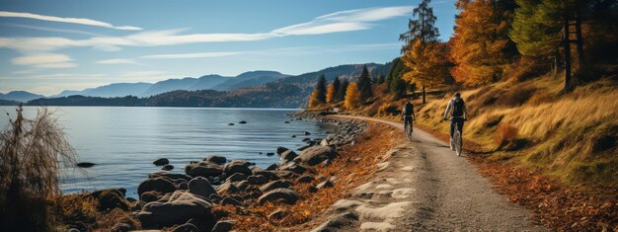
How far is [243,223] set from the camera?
8.55m

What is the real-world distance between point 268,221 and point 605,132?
8.96 metres

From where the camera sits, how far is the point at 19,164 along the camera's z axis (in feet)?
21.7

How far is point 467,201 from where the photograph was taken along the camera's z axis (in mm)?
8008

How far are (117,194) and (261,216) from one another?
6143 mm

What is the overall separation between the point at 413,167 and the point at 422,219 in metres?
5.60

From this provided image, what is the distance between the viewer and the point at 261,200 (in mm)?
10852

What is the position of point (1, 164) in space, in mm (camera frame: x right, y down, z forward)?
(-5189, 816, 6488)

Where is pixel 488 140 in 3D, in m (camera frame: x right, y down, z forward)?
(8.66, 1.19, 18.58)

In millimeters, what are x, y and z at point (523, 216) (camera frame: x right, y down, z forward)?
(3898, 1828, 6980)

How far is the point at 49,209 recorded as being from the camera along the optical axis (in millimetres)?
7016

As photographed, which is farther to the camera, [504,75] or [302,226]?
[504,75]

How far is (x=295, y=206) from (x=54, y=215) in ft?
16.6

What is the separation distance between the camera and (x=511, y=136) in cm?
1503

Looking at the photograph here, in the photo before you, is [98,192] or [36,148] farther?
[98,192]

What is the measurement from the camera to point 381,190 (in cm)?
936

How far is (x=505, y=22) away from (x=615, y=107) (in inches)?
1084

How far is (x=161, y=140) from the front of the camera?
42812 mm

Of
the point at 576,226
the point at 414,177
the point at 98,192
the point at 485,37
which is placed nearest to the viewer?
the point at 576,226

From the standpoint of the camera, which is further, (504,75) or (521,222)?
(504,75)

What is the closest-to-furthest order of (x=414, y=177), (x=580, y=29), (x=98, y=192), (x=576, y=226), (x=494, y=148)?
(x=576, y=226), (x=414, y=177), (x=98, y=192), (x=494, y=148), (x=580, y=29)

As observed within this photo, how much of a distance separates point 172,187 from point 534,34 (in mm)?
22553

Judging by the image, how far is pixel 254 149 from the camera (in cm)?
3391
